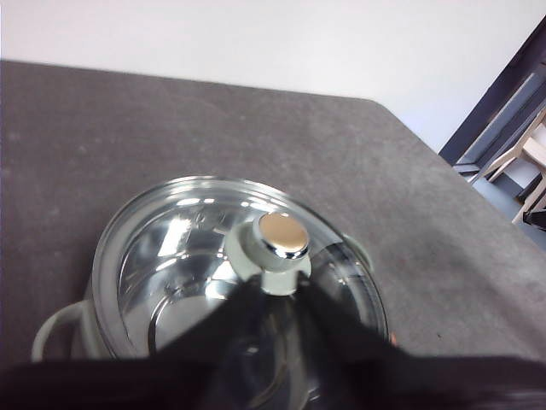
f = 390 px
[INFO] axial distance tip to the lid knob at [275, 243]: 13 cm
